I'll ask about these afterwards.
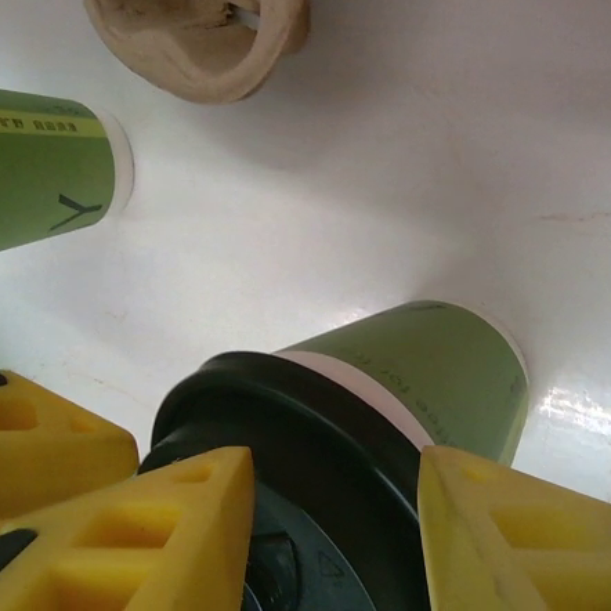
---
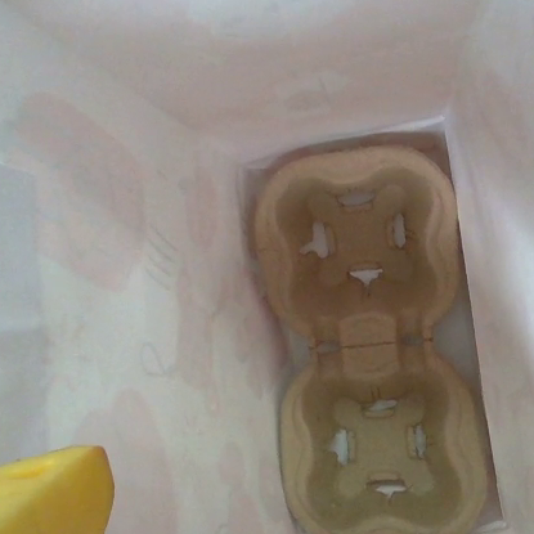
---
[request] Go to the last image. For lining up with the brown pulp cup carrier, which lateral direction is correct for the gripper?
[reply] Right.
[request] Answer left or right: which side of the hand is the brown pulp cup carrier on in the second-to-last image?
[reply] Left.
